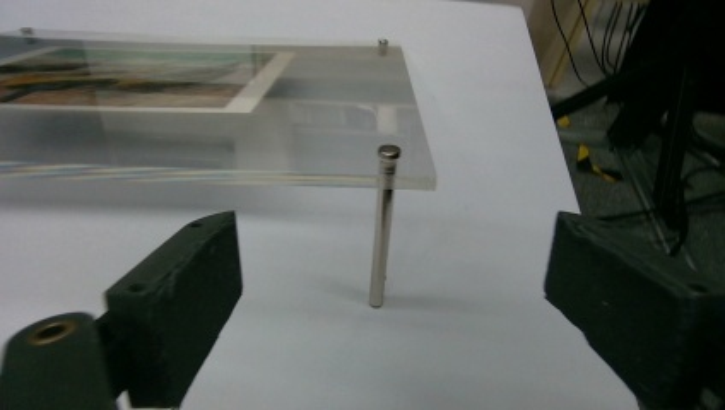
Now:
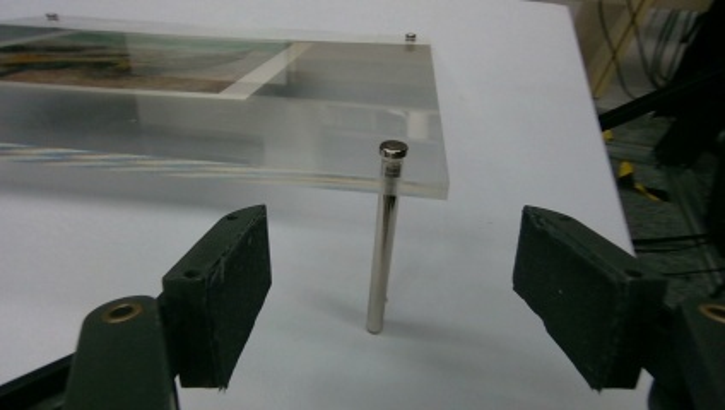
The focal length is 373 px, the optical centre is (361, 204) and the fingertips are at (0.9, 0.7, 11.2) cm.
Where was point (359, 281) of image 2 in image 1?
[357, 263]
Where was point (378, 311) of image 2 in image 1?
[379, 289]
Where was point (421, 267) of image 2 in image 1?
[412, 246]
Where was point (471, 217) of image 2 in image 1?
[451, 204]
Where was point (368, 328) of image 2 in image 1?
[370, 303]
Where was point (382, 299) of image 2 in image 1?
[382, 278]
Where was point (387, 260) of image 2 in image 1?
[385, 245]
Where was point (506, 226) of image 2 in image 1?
[481, 210]
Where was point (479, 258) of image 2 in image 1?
[461, 238]
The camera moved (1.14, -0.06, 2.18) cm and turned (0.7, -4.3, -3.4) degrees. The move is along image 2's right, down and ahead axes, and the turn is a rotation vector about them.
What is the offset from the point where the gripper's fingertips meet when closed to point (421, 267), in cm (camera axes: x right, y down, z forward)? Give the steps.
Same point in image 1: (412, 246)
Lens distortion: small
Corrected for the turn = (412, 246) rotated by (-0.7, 4.3, 3.4) degrees = (438, 255)
Shift in x = 438 - 421 = 17 px
Pixels from centre = 438 - 361 = 77 px
Depth = (focal length × move right - pixels from centre × move ahead) / shift = (373 × 1.14 - 77 × 2.18) / 17 = (425.22 - 167.86) / 17 = 257.36 / 17 = 15.1 cm
Right of the camera = (x - centre x) × depth / focal length = (421 - 361) × 15.1 / 373 = 2.4 cm
Down from the camera = (y - centre y) × depth / focal length = (267 - 204) × 15.1 / 373 = 2.6 cm
Offset = (right, down, depth) - fingertips = (2.4, 2.6, 15.1) - (0.9, 0.7, 11.2) = (1.5, 1.9, 3.9) cm
Between the fingers? no
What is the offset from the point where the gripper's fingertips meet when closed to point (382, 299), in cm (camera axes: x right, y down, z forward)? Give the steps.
Same point in image 1: (382, 278)
Lens distortion: small
Corrected for the turn = (382, 278) rotated by (-0.7, 4.3, 3.4) degrees = (406, 285)
Shift in x = 406 - 382 = 24 px
Pixels from centre = 406 - 361 = 45 px
Depth = (focal length × move right - pixels from centre × move ahead) / shift = (373 × 1.14 - 45 × 2.18) / 24 = (425.22 - 98.1) / 24 = 327.12 / 24 = 13.6 cm
Right of the camera = (x - centre x) × depth / focal length = (382 - 361) × 13.6 / 373 = 0.8 cm
Down from the camera = (y - centre y) × depth / focal length = (299 - 204) × 13.6 / 373 = 3.5 cm
Offset = (right, down, depth) - fingertips = (0.8, 3.5, 13.6) - (0.9, 0.7, 11.2) = (-0.1, 2.8, 2.4) cm
Between the fingers? no
